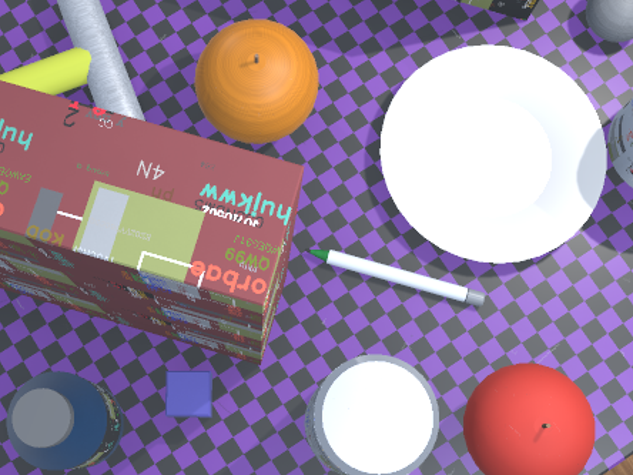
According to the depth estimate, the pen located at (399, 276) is 69.9cm from the camera.
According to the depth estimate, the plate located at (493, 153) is 72.4cm from the camera.
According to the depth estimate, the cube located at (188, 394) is 65.9cm from the camera.
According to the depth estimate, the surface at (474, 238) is 70.4cm from the camera.
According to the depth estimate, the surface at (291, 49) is 66.5cm from the camera.
